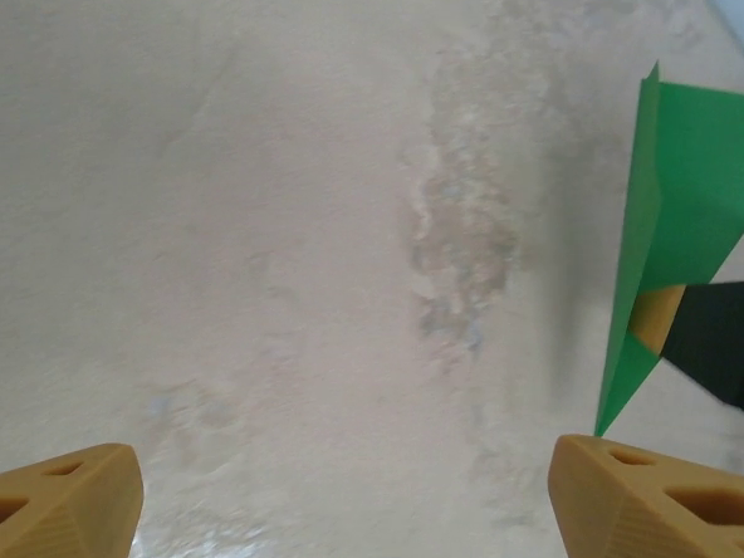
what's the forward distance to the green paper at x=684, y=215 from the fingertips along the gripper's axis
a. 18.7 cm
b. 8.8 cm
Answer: a
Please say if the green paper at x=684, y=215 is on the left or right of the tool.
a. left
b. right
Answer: b
